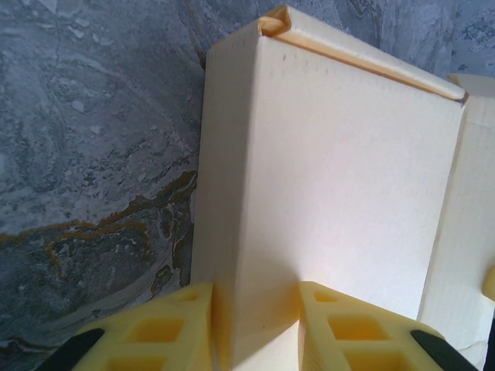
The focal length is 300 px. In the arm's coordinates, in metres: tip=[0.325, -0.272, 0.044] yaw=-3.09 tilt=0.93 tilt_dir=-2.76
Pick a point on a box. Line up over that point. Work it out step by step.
Box: at (340, 170)
Going straight down, the gripper lands at: (255, 300)
Offset right in the image ≈ 0.019 m
Offset up in the image ≈ 0.040 m
Image right, in the arm's axes = (cos(yaw), sin(yaw)) = (cos(-3.09), sin(-3.09)) = (-0.999, -0.052)
Image up, in the arm's axes = (-sin(yaw), cos(yaw)) = (0.052, -0.999)
Move = offset right · image right + offset up · image up = 0.019 · (-0.999, -0.052) + 0.040 · (0.052, -0.999) = (-0.017, -0.041) m
Target = tip + move = (0.325, -0.272) + (-0.017, -0.041) = (0.308, -0.313) m
Length of the move = √((-0.017)² + (-0.041)²) = 0.044 m
Lined up already (within 0.02 m)? 0.044 ≥ 0.02, so no
